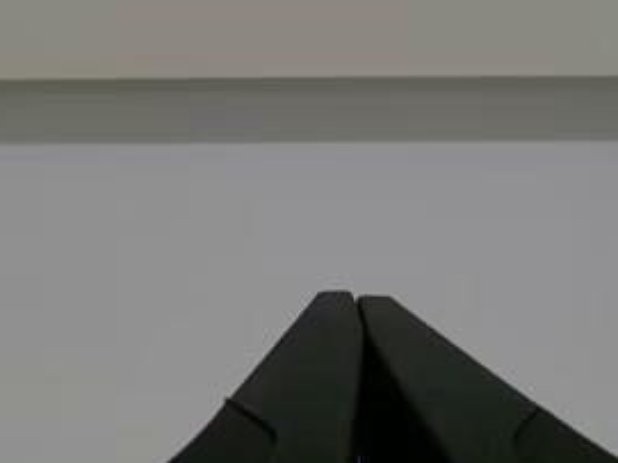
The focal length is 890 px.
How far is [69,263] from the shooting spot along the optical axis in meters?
0.55

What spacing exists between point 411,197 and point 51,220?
220mm

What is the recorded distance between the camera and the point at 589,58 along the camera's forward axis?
474 millimetres

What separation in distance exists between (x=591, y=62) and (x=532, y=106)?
0.179ft

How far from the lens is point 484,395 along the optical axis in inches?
3.07

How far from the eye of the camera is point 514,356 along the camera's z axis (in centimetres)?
58.3

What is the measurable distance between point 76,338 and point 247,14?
241 millimetres

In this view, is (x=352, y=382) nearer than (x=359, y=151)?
Yes

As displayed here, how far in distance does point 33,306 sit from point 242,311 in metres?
0.13

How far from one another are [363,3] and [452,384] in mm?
400

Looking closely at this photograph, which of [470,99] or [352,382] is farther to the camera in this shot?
[470,99]

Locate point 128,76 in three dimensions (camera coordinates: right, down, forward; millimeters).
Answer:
(-97, -83, 465)

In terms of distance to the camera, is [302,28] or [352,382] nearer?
[352,382]

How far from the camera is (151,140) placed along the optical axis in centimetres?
52.1

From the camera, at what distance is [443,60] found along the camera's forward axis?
47.0 centimetres

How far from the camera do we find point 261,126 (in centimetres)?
52.1

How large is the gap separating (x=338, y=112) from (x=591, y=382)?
24.7 centimetres

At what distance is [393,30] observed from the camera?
1.519 feet

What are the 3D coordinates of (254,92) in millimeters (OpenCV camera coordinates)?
(-32, -82, 512)

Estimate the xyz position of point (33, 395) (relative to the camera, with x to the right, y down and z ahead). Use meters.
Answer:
(-0.180, 0.106, 0.576)

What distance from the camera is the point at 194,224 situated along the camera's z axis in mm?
540
